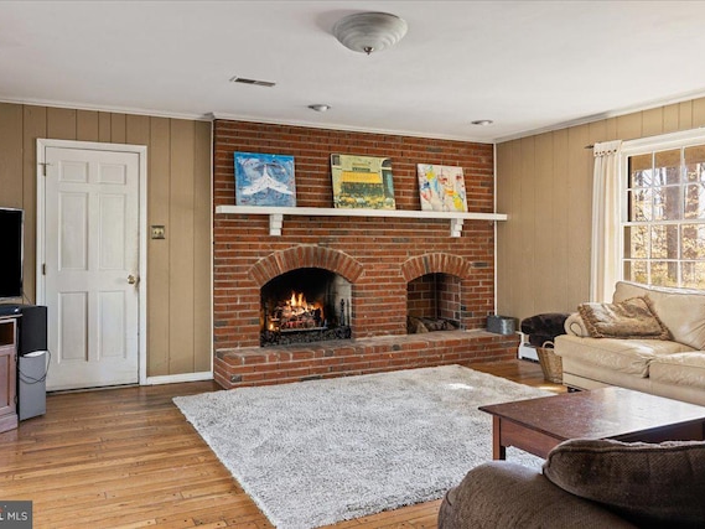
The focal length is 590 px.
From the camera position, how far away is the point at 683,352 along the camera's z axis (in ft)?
13.5

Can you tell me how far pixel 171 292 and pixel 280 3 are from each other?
3.09 meters

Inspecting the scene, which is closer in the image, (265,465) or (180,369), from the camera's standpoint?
(265,465)

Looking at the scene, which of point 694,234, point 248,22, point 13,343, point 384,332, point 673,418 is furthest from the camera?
point 384,332

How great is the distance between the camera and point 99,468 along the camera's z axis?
124 inches

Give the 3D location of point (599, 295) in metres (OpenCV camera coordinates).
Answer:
(2.18, 0.27, 5.27)

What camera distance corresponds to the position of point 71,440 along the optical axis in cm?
363

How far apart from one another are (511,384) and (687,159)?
229 cm

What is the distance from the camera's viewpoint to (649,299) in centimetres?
465

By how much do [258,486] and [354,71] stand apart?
267cm

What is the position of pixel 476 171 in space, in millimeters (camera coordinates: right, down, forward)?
(1368, -1026, 6573)

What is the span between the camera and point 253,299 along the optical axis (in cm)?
546

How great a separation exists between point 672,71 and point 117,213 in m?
4.35

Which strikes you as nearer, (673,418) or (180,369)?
(673,418)

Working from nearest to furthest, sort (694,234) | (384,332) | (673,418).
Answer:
1. (673,418)
2. (694,234)
3. (384,332)

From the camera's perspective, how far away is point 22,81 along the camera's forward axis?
413cm

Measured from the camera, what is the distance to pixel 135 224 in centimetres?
508

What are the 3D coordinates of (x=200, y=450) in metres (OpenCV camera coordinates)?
(-0.89, 1.08, 3.45)

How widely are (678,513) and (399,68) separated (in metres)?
3.35

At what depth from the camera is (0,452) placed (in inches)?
134

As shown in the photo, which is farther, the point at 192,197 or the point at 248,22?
the point at 192,197

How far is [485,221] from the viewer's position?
6.65 metres

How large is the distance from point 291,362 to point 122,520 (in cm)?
265
